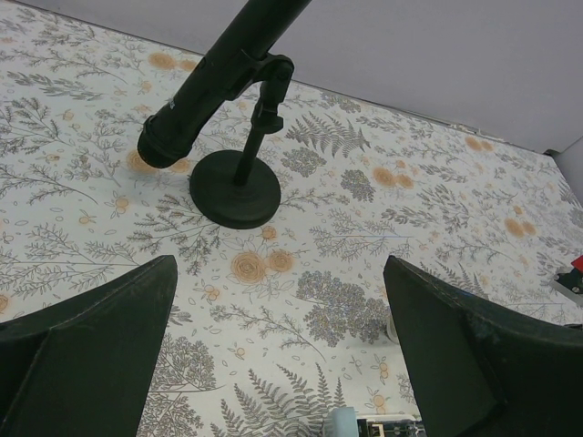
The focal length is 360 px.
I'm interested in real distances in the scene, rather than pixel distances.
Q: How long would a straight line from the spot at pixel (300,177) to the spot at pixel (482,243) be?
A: 316 mm
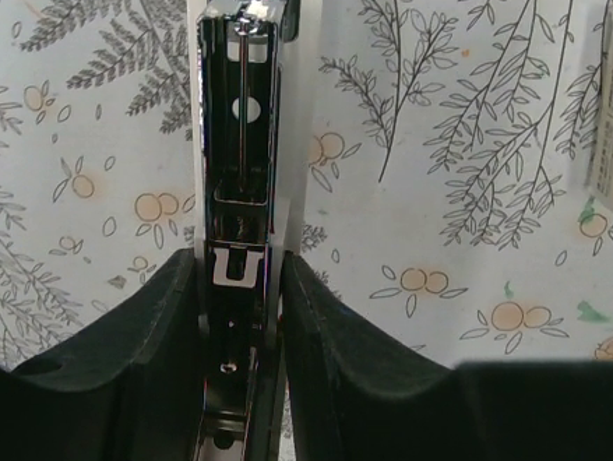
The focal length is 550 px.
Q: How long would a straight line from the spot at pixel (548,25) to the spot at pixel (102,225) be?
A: 154 mm
